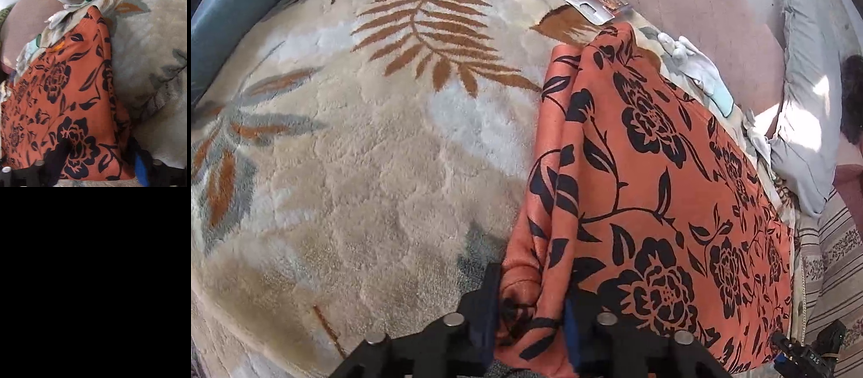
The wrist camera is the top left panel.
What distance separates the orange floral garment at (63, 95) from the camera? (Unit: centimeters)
15.2
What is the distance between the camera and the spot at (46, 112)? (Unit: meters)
0.173
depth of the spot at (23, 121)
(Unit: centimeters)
22.7
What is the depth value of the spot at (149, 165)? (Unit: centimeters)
6.3
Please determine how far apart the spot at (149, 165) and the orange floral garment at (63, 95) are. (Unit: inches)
5.0
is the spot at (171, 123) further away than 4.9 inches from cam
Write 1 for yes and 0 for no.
0
